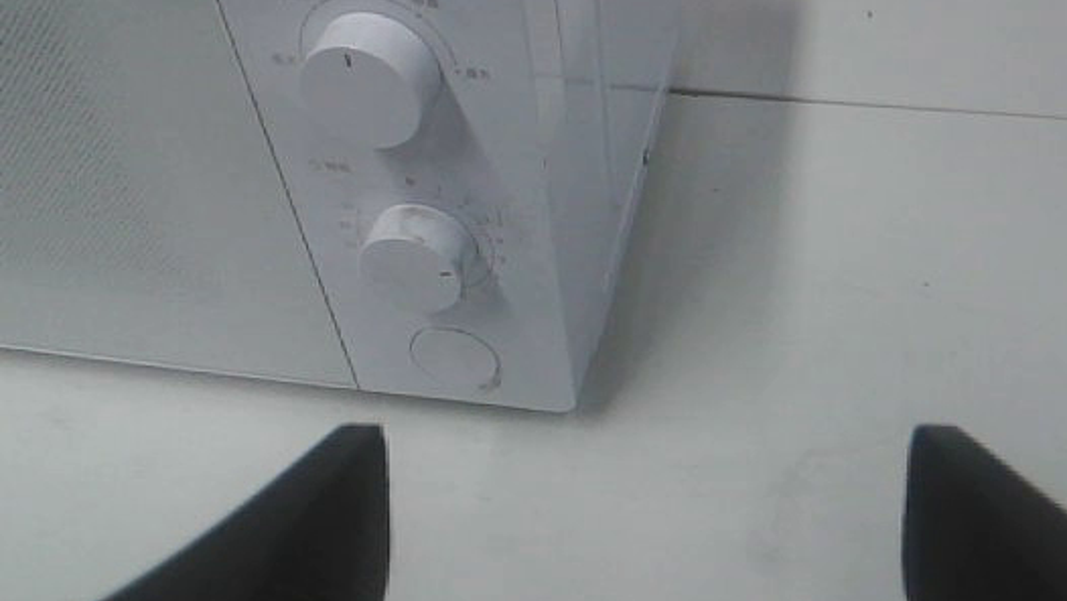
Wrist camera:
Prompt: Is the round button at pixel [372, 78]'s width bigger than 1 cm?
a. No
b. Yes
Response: b

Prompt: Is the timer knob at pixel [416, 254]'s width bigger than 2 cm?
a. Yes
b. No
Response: a

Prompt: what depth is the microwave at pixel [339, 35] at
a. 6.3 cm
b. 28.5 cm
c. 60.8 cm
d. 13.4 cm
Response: b

